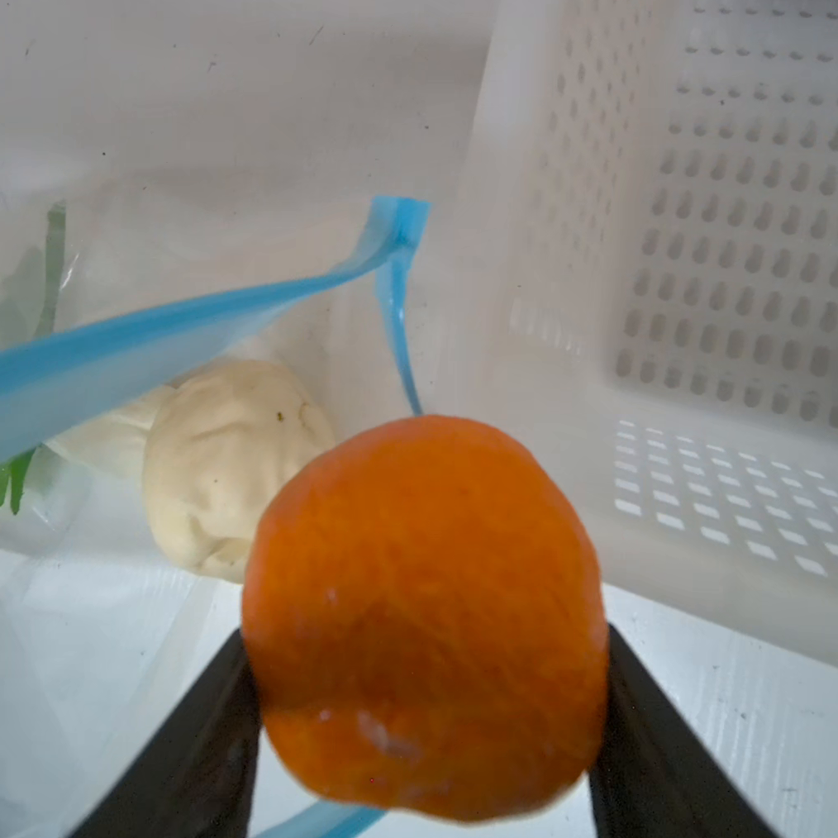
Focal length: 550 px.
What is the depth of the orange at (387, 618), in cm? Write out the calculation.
True size ~ 5.2 cm
Edges: (242, 618), (604, 618)
Apparent size = 604 - 242 = 362 px
Depth = focal length * true size / apparent size = 550 * 5.2 / 362 = 7.9 cm
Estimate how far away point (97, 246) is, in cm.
31.4
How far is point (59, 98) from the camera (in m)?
0.33
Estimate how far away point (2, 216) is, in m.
0.34
